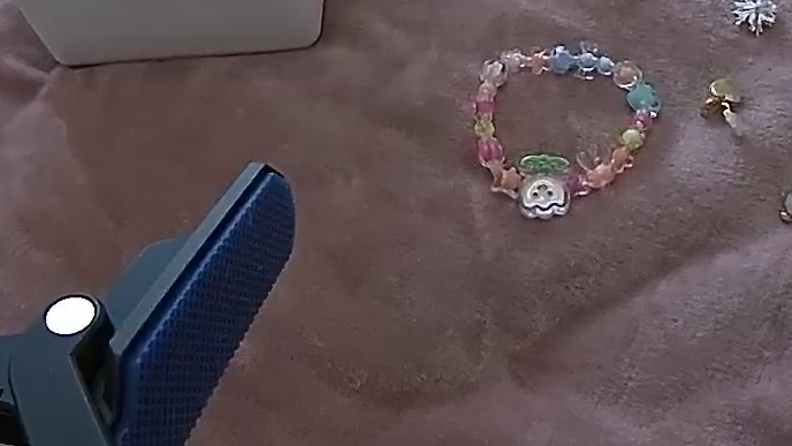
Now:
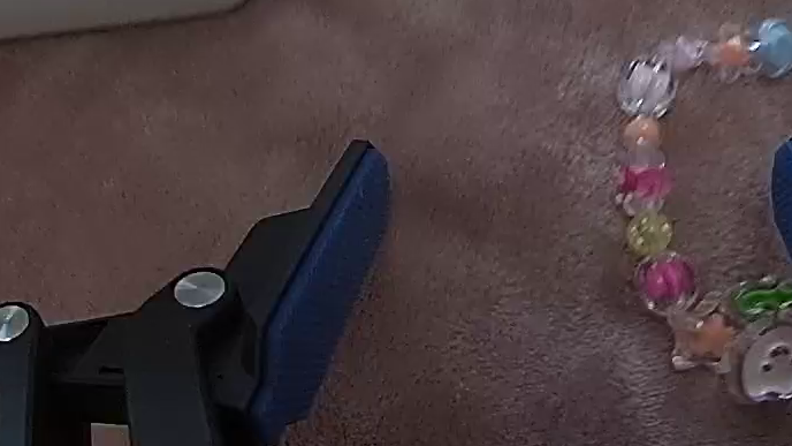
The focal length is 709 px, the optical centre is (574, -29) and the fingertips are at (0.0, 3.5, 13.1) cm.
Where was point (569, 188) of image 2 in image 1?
[452, 112]
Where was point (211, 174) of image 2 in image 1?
[291, 108]
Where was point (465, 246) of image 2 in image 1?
[403, 136]
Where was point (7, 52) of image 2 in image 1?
[178, 61]
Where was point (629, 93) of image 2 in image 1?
[483, 73]
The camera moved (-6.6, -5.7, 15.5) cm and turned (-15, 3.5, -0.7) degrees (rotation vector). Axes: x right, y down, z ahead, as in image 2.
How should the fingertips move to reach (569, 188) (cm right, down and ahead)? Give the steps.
Match in image 1: (452, 112)
Lens distortion: small
Corrected for the turn = (452, 112) rotated by (15, -3.5, 0.7) degrees = (409, -77)
Shift in y = -77 - 188 = -265 px
Pixels from centre = -77 - (-29) = -48 px
Depth = (focal length * move down - pixels from centre * move ahead) / shift = (709 * (-5.7) - (-48) * 15.5) / (-265) = (-4041.3 - (-744)) / (-265) = -3297.3 / (-265) = 12.4 cm
Right of the camera: about -0.1 cm
Down from the camera: about 4.0 cm
From the fingertips = (right, down, depth) - fingertips = (-0.1, 4.0, 12.4) - (0.0, 3.5, 13.1) = (-0.1, 0.5, -0.7) cm
Would closing now pinch that exact spot? yes
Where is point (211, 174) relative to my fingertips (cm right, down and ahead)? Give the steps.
Match in image 1: (291, 108)
Lens distortion: large, but it has little effect on this depth
Corrected for the turn = (291, 108) rotated by (15, -3.5, 0.7) degrees = (244, -82)
Shift in y = -82 - 174 = -256 px
Pixels from centre = -82 - (-29) = -53 px
Depth = (focal length * move down - pixels from centre * move ahead) / shift = (709 * (-5.7) - (-53) * 15.5) / (-256) = (-4041.3 - (-821.5)) / (-256) = -3219.8 / (-256) = 12.6 cm
Right of the camera: about -7.4 cm
Down from the camera: about 4.1 cm
From the fingertips = (right, down, depth) - fingertips = (-7.4, 4.1, 12.6) - (0.0, 3.5, 13.1) = (-7.4, 0.6, -0.5) cm
Would closing now pinch that exact spot? no
